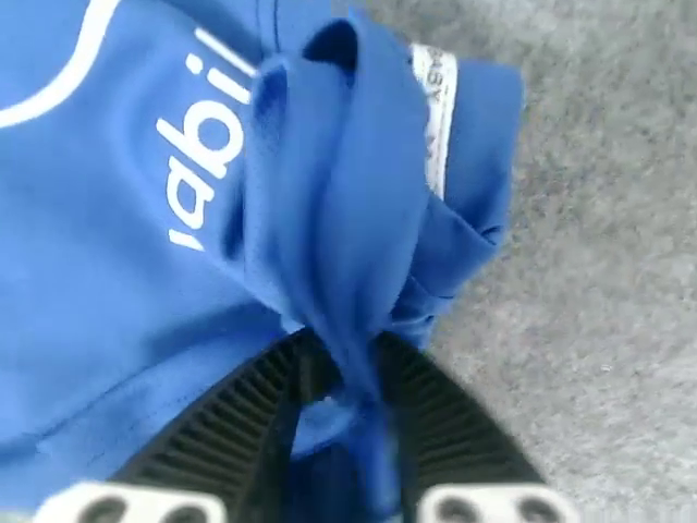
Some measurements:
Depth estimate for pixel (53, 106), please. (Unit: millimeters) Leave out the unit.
125

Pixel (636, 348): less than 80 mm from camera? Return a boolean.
False

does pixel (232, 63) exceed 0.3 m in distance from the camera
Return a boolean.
False

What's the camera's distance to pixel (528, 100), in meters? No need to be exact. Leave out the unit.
0.13

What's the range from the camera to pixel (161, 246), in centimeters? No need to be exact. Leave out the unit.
14

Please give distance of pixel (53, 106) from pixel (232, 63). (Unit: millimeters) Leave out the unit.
50

